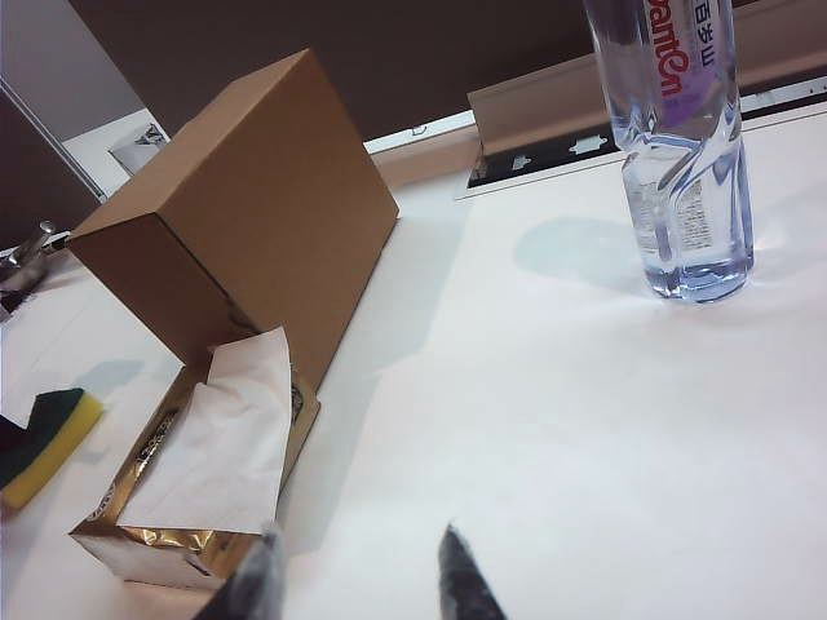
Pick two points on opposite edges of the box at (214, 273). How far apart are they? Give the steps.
Real size ≈ 39.3 cm
Endpoints: (98, 557), (306, 50)
Apparent size = √((306 − 98)² + (557 − 50)²) = 548 px
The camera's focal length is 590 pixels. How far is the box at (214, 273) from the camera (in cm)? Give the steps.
Distance = focal length × real size ÷ apparent size = 590 × 39.3 ÷ 548 = 42.3 cm
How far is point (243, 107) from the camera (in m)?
0.426
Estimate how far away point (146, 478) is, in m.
0.348
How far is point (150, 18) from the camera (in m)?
0.662
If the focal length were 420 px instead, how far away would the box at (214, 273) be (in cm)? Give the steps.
Distance = focal length × real size ÷ apparent size = 420 × 39.3 ÷ 548 = 30.1 cm
